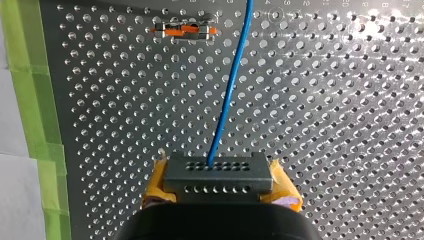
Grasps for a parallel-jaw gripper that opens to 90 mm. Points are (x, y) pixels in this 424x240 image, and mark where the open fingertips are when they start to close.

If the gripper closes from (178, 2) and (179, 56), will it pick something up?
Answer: Yes

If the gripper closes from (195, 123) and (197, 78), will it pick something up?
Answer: No

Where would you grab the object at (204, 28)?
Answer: [[190, 5], [190, 54]]

